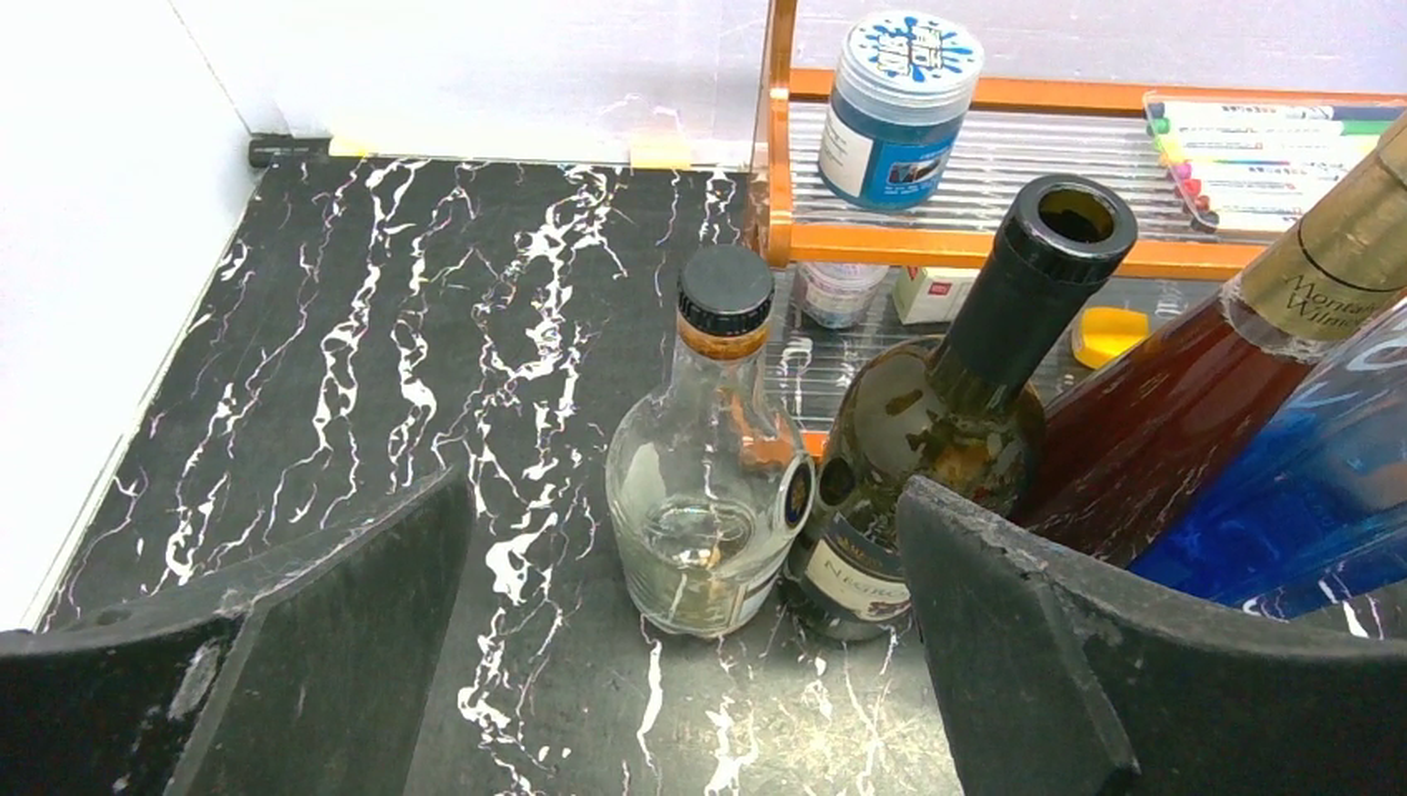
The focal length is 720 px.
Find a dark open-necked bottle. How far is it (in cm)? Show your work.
Location: (971, 440)
Edges: (863, 367), (1041, 444)
Apparent span = √((1041 − 863)² + (444 − 367)²) = 194 px
True span ≈ 6.7 cm
Distance = focal length × true span ÷ apparent span = 720 × 6.7 ÷ 194 = 24.9 cm
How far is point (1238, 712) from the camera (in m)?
0.057
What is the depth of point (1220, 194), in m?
0.358
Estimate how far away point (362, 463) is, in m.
0.452
